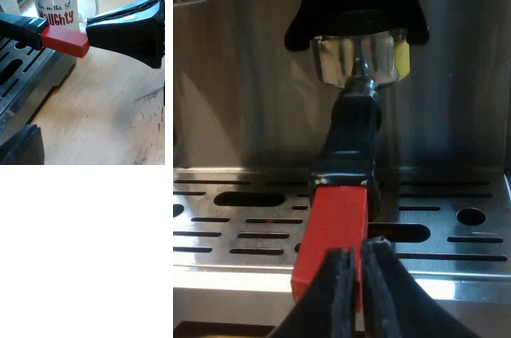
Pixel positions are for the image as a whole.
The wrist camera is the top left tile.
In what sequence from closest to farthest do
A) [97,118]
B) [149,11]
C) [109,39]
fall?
[149,11] < [109,39] < [97,118]

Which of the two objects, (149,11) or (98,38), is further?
(98,38)

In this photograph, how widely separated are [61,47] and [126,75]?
7.83 inches

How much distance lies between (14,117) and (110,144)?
133 millimetres

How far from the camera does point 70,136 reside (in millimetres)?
325

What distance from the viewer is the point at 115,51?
210 mm

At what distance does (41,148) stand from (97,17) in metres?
0.14

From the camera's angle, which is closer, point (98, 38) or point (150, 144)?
point (98, 38)

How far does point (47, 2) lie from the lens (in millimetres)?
414

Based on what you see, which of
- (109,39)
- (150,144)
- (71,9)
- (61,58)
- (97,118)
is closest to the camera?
(109,39)

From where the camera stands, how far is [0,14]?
24.8 centimetres

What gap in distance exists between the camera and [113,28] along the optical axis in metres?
0.19

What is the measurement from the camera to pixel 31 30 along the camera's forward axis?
0.23 meters

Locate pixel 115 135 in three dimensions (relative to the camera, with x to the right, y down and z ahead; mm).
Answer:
(47, 76, 320)

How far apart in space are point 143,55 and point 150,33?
0.087 ft

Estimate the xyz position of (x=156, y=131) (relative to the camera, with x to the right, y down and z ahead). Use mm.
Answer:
(108, 71, 319)

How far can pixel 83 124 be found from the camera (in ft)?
1.10

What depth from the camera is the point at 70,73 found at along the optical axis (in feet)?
1.34

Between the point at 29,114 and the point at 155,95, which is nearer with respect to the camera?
the point at 29,114

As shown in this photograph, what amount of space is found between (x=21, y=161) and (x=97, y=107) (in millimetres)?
265

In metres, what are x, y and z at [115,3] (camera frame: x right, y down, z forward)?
(0.082, -0.192, 0.556)

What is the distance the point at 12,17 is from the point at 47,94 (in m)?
0.14

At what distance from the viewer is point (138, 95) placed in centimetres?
36.6
